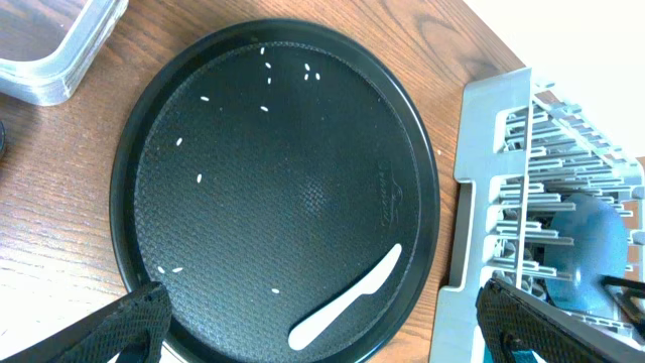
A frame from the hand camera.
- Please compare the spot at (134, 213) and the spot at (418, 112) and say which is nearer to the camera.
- the spot at (134, 213)
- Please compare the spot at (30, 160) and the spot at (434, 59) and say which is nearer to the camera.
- the spot at (30, 160)
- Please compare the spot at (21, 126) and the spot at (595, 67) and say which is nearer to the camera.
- the spot at (21, 126)
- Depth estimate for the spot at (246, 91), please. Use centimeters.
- 31.0 cm
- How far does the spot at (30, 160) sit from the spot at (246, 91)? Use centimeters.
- 17.1 cm
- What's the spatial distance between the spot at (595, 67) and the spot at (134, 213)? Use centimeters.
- 76.6 cm
